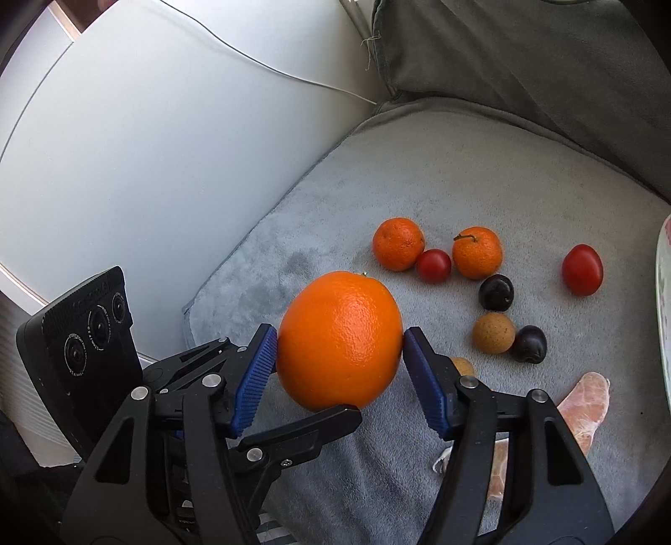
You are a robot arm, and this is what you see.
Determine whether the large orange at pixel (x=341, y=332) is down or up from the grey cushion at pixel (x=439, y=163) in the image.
Down
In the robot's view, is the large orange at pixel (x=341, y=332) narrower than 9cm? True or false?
True
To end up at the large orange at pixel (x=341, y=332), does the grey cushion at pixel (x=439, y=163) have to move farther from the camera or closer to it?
Closer
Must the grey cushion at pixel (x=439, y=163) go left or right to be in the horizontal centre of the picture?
Left
